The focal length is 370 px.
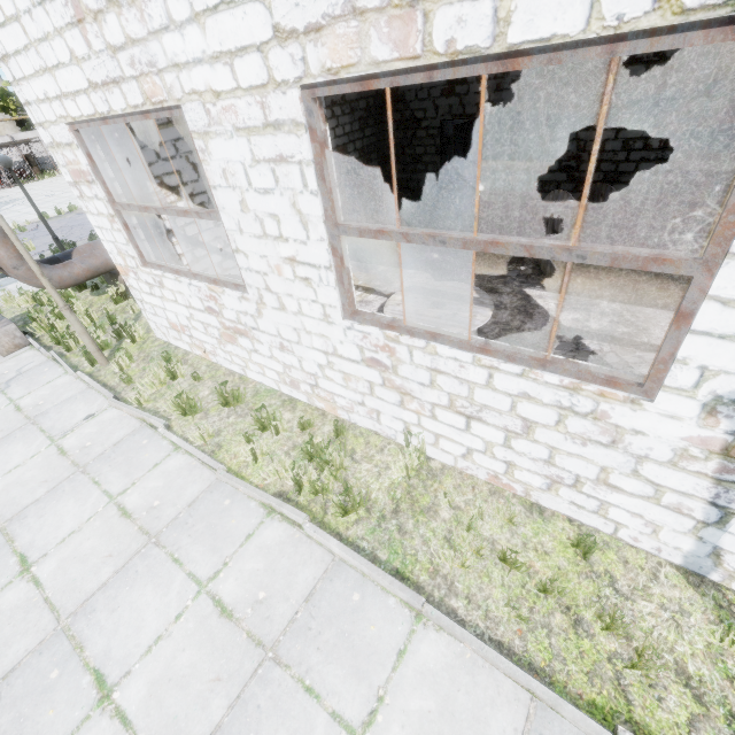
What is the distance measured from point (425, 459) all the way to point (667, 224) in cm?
842

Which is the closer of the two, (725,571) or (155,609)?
(725,571)

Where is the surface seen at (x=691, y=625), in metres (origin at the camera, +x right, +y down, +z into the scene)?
(2.71, 2.16, 3.07)

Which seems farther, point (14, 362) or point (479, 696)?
point (14, 362)

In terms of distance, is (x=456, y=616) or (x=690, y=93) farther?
(x=690, y=93)

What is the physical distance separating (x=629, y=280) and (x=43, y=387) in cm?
1123

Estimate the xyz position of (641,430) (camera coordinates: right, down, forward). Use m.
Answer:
(2.13, 0.49, 2.86)

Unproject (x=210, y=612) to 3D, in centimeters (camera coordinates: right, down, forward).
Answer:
(-154, 241, 361)

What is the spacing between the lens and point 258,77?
9.81ft

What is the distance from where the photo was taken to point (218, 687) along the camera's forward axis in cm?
315

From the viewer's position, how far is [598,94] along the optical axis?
8680 millimetres

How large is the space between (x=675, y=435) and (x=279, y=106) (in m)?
4.04

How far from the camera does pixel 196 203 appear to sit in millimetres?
7730

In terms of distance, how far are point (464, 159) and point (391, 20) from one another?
9559 millimetres

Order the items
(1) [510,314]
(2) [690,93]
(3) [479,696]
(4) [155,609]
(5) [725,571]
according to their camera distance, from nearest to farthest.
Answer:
(3) [479,696], (5) [725,571], (4) [155,609], (1) [510,314], (2) [690,93]

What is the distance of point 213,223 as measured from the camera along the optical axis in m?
8.13

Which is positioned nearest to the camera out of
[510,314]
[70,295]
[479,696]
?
[479,696]

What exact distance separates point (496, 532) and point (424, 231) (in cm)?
311

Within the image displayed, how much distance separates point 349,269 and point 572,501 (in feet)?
10.8

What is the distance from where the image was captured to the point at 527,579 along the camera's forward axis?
11.5 ft

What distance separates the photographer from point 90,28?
12.3 feet

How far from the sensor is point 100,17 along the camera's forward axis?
360 centimetres

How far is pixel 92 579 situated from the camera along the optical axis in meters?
4.01
